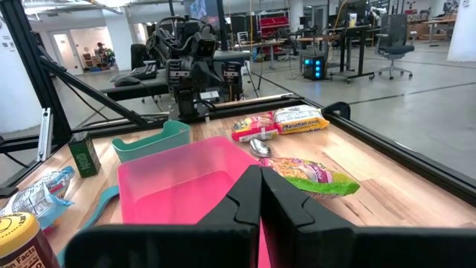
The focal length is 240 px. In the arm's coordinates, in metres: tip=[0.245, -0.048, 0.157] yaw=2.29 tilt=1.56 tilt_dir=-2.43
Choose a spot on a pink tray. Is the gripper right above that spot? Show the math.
Pink tray: pixel (175, 182)
Spot straight below the gripper: below the image
Error right in the image ~ -0.140 m
Error up in the image ~ 0.282 m
Image right, in the arm's axes = (cos(yaw), sin(yaw)) = (cos(2.29), sin(2.29)) = (-0.659, 0.752)
Image up, in the arm's axes = (-sin(yaw), cos(yaw)) = (-0.752, -0.659)
Move = error right * image right + error up * image up = -0.140 * (-0.659, 0.752) + 0.282 * (-0.752, -0.659) = (-0.120, -0.291) m
Target = tip + move = (0.245, -0.048) + (-0.120, -0.291) = (0.125, -0.339) m
Distance to move = sqrt((-0.120)**2 + (-0.291)**2) = 0.315 m
Lined up (within 0.02 m)? 0.315 >= 0.02, so no
